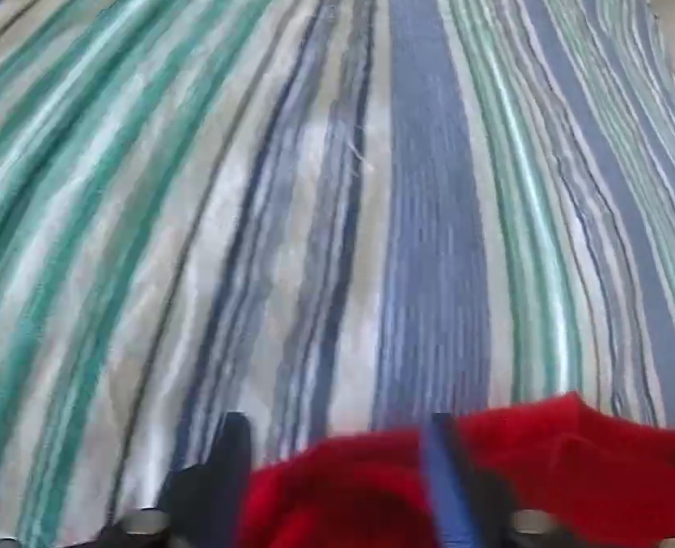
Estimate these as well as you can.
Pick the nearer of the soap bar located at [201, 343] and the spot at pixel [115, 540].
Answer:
The camera can't see the soap bar from here.
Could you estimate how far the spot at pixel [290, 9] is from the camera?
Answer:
Maybe 10.4 in.
